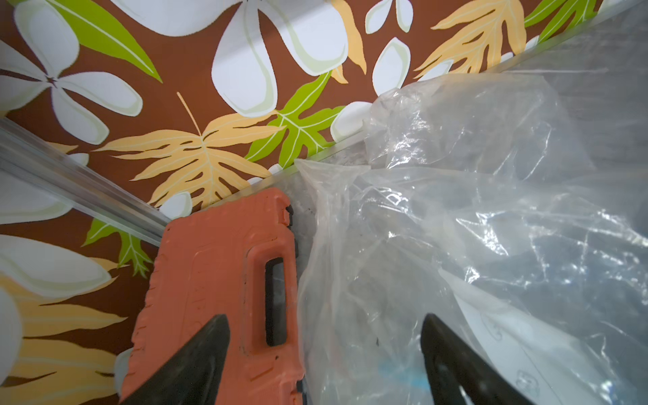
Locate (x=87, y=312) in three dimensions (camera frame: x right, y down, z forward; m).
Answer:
(-0.296, 0.132, 0.285)

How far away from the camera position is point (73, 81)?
25.1 centimetres

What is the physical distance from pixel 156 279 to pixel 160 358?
9.1cm

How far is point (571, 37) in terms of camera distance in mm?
370

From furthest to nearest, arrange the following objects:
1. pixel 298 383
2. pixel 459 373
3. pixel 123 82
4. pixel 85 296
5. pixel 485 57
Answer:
pixel 485 57 > pixel 85 296 > pixel 123 82 > pixel 298 383 > pixel 459 373

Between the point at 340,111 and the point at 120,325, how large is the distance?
17.39 inches

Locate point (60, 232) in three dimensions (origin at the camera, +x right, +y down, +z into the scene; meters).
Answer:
(-0.339, 0.039, 0.294)

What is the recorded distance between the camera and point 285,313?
0.857ft

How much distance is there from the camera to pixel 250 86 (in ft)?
1.026

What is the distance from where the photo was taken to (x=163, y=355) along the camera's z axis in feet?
0.776

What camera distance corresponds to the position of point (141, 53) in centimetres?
25.2

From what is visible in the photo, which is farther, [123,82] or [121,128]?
[121,128]

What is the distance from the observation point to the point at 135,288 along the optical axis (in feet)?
1.169

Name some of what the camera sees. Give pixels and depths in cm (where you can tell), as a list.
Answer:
- crumpled zip-top bag (456,227)
- orange case (210,263): 27.7 cm

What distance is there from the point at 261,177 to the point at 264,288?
22.4 cm

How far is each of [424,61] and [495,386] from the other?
41.7cm

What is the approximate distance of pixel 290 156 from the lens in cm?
42.1

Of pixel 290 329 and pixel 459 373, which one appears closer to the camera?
pixel 459 373
